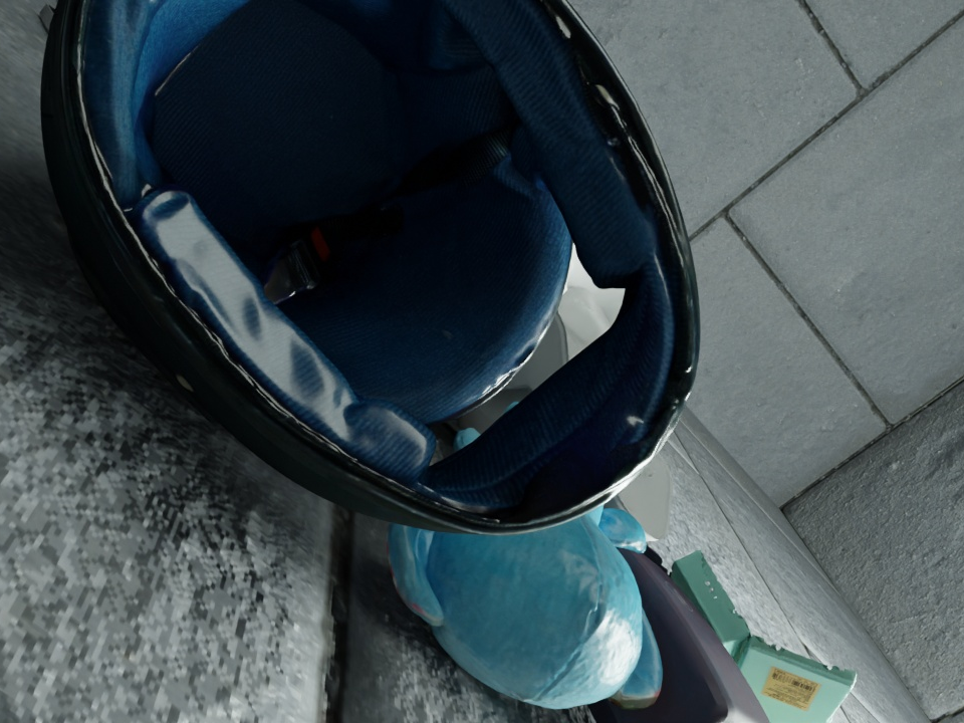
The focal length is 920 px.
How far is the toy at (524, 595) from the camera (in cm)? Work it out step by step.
Endpoints: (404, 603), (643, 605)
Actual size ~ 13.3 cm
Size in pixels = sqrt((643 - 404)**2 + (605 - 603)**2) = 239 px
Distance = focal length * actual size / size in pixels = 920 * 13.3 / 239 = 51.2 cm
